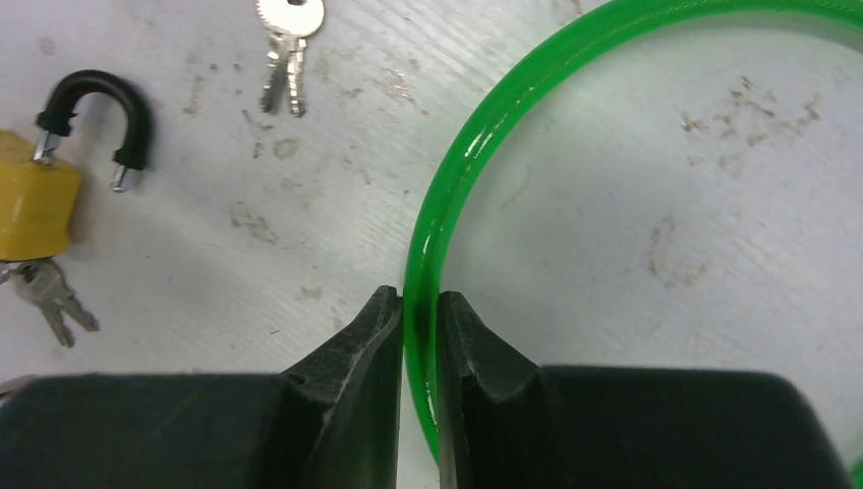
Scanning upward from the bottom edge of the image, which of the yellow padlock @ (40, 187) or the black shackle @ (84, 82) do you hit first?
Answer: the yellow padlock
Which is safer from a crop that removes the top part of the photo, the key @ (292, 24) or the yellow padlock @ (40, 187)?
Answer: the yellow padlock
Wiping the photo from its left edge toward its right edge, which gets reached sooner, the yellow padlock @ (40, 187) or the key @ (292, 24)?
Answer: the yellow padlock
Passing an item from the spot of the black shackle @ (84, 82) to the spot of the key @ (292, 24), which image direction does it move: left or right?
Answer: right
